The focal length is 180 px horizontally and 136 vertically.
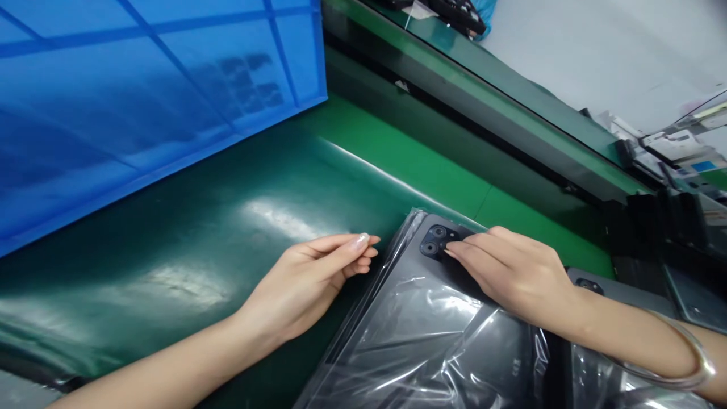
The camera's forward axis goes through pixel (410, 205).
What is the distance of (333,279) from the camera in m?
0.171

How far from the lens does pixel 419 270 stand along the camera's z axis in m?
0.165

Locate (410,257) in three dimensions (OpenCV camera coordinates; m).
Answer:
(0.000, 0.065, 0.169)

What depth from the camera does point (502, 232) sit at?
0.497 feet

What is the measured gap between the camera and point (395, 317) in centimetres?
14.5

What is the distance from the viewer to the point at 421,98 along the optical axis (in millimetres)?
449

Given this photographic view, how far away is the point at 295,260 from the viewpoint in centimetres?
14.7

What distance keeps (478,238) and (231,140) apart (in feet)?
1.103

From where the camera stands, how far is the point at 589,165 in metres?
0.608

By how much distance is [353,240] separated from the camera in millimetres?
155

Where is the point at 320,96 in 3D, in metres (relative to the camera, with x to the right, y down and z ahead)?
(-0.151, -0.239, 0.301)

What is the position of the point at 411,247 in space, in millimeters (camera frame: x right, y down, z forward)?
(1, 55, 174)

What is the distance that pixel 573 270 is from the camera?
0.615 ft
